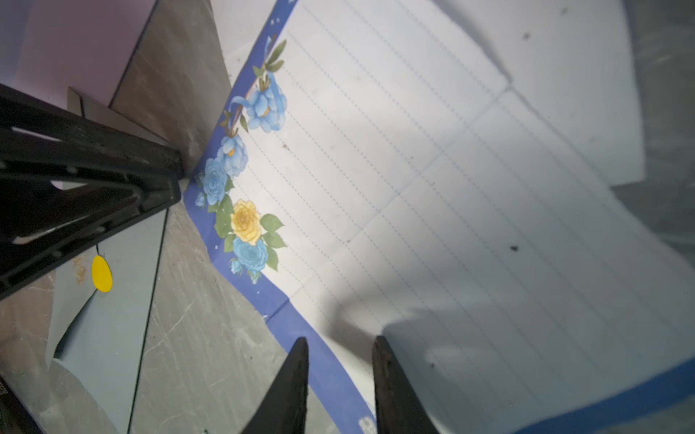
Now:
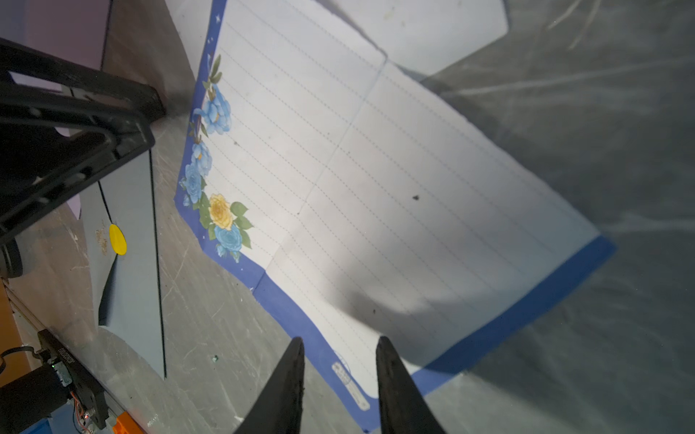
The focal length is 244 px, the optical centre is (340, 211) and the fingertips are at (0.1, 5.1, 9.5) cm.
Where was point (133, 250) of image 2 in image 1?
[119, 288]
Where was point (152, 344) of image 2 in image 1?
[119, 398]
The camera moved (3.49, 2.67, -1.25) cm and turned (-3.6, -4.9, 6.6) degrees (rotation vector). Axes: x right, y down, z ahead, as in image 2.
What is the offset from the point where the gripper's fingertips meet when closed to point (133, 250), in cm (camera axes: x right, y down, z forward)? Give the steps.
Same point in image 1: (119, 288)
Lens distortion: small
With the camera's turn undone = (119, 288) rotated by (3.6, 4.9, -6.6) degrees = (166, 288)
Shift in y = 288 − 250 = 38 px
Pixels from centre = 288 − 211 = 77 px
Depth = (focal length × move down − pixels from centre × move ahead) ÷ shift = (244 × 2.67 − 77 × (-1.25)) ÷ 38 = (651.48 − (-96.25)) ÷ 38 = 747.73 ÷ 38 = 19.7 cm
Right of the camera ≈ -16.7 cm
Down from the camera ≈ 2.9 cm
Offset = (right, down, depth) − fingertips = (-16.7, 2.9, 19.7) − (0.1, 5.1, 9.5) = (-16.8, -2.2, 10.2) cm
Would closing now pinch that exact spot? no
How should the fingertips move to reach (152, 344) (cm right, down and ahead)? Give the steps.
Same point in image 1: (119, 398)
Lens distortion: small
With the camera's turn undone = (119, 398) rotated by (3.6, 4.9, -6.6) degrees = (182, 384)
Shift in y = 384 − 344 = 40 px
Pixels from centre = 384 − 211 = 173 px
Depth = (focal length × move down − pixels from centre × move ahead) ÷ shift = (244 × 2.67 − 173 × (-1.25)) ÷ 40 = (651.48 − (-216.25)) ÷ 40 = 867.73 ÷ 40 = 21.7 cm
Right of the camera ≈ -16.7 cm
Down from the camera ≈ 11.1 cm
Offset = (right, down, depth) − fingertips = (-16.7, 11.1, 21.7) − (0.1, 5.1, 9.5) = (-16.8, 6.0, 12.2) cm
Would closing now pinch that exact spot? no
